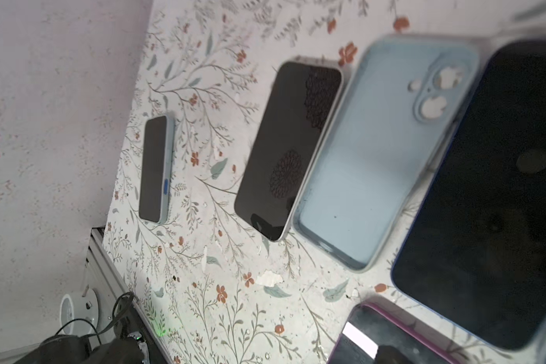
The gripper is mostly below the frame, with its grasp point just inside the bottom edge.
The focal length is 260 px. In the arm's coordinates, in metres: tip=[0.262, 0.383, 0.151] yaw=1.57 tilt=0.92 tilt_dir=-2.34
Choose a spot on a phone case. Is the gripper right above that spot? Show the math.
Phone case: at (386, 132)
Spot straight below the gripper: (370, 308)
Gap right in the image ≈ 0.015 m
Gap up in the image ≈ 0.117 m
Image right, in the arm's axes = (cos(yaw), sin(yaw)) = (cos(1.57), sin(1.57)) = (0.001, 1.000)
Image up, in the arm's axes = (-sin(yaw), cos(yaw)) = (-1.000, 0.001)
Move = gap right × image right + gap up × image up = 0.015 × (0.001, 1.000) + 0.117 × (-1.000, 0.001) = (-0.117, 0.015) m
Target = tip + move = (0.262, 0.383) + (-0.117, 0.015) = (0.145, 0.398) m
Distance to move = √((-0.117)² + 0.015²) = 0.118 m
Lined up (within 0.02 m)? 0.118 ≥ 0.02, so no
